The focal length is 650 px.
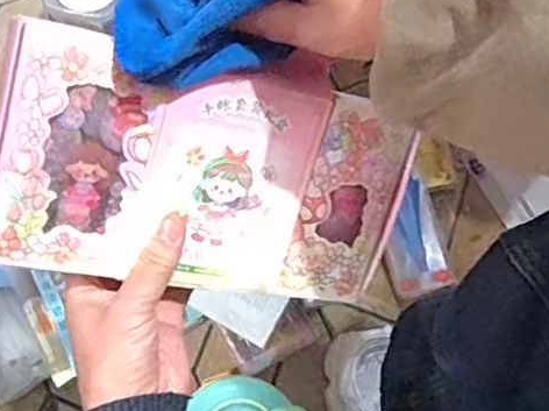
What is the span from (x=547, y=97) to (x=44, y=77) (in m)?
0.217

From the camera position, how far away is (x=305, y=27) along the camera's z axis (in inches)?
12.39

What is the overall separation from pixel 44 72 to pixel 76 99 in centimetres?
2.1

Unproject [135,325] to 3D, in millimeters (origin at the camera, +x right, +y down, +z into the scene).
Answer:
(-76, 65, 344)

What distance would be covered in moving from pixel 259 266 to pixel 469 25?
7.22 inches

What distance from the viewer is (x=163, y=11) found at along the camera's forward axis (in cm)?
32.0

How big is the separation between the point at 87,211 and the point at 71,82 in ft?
0.234

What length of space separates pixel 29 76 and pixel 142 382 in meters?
0.170

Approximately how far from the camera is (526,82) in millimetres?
262

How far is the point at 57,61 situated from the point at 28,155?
50mm

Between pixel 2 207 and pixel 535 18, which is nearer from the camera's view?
pixel 535 18

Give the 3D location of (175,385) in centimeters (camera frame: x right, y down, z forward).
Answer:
(-5.6, 10.0, 35.7)

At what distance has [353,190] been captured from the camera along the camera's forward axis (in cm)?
40.8

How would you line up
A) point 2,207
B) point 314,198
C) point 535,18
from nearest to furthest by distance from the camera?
point 535,18
point 2,207
point 314,198

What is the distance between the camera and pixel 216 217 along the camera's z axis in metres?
0.374

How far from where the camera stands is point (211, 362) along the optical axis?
67.6 centimetres

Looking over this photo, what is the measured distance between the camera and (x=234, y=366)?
67.0 centimetres

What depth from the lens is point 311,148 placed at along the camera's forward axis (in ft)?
1.268

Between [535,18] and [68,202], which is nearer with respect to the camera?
[535,18]

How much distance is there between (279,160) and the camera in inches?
14.96

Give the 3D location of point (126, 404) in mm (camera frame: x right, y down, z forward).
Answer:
(-78, 104, 331)

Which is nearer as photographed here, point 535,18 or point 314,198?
point 535,18

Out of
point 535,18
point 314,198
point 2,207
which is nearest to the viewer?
point 535,18
